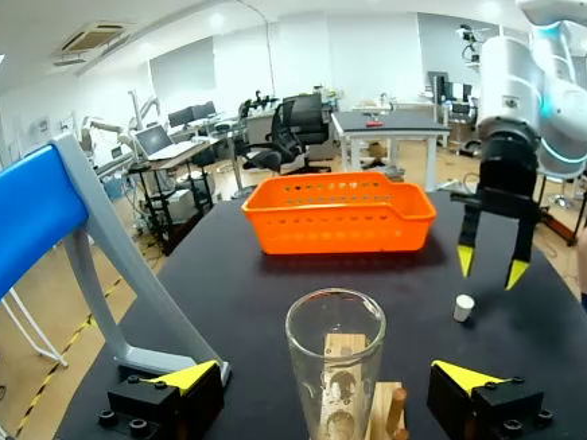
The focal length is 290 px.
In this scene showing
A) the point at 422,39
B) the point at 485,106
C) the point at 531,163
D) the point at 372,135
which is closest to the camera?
the point at 531,163

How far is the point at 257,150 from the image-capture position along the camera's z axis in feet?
9.129

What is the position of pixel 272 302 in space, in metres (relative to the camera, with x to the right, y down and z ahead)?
(-0.029, 0.108, 0.367)

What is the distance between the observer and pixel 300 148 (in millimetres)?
2607

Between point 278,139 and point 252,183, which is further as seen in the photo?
point 252,183

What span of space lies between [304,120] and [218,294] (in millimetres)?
2993

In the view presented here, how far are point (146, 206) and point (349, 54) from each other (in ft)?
13.132

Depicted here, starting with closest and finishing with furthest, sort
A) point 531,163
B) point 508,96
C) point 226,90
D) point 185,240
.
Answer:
point 531,163
point 508,96
point 185,240
point 226,90

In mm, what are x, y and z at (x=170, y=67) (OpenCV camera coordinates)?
(-2613, -3253, 4988)

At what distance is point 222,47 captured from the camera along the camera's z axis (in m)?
4.655

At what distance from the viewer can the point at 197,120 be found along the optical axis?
17.449ft

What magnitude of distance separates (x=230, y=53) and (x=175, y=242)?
13.623ft

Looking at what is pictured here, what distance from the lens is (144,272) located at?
0.688ft

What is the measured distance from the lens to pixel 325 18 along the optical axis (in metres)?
4.065

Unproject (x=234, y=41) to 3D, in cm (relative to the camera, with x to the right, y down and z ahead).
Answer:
(-117.3, -342.0, 457.1)

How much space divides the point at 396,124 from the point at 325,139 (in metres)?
1.288

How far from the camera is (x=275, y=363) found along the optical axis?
27.6 centimetres

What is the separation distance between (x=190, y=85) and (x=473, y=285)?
607.3 cm

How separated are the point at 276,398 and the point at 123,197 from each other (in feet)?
16.079

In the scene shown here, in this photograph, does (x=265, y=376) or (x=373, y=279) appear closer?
(x=265, y=376)

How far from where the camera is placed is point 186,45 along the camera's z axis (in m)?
4.736

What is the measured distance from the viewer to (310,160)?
12.984ft

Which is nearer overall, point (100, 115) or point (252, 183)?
point (252, 183)
